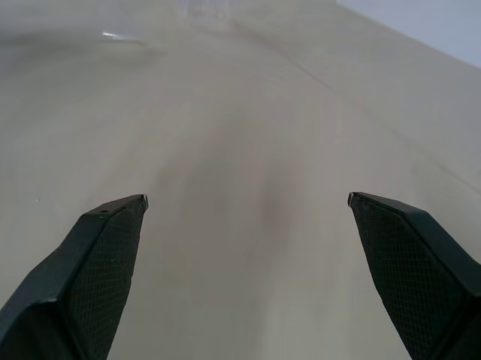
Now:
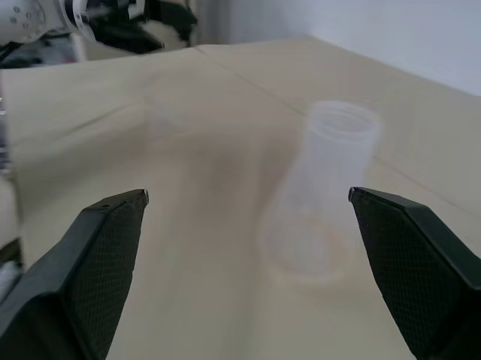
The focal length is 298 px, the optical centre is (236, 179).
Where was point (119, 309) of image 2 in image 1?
on the gripper
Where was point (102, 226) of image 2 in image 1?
on the gripper
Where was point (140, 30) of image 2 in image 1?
out of view
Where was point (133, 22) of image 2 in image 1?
out of view
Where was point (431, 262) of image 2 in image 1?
on the gripper
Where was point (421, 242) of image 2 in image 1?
on the gripper
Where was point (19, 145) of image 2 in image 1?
out of view
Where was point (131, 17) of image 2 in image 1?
out of view
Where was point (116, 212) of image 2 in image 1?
on the gripper
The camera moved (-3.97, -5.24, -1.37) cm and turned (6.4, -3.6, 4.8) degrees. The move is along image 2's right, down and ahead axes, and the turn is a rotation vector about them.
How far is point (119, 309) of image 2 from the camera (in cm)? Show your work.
In image 1: it moves with the camera, so can't triangulate
Depth ≈ 7.6 cm
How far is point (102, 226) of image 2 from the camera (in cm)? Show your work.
In image 1: it moves with the camera, so can't triangulate
Depth ≈ 6.7 cm
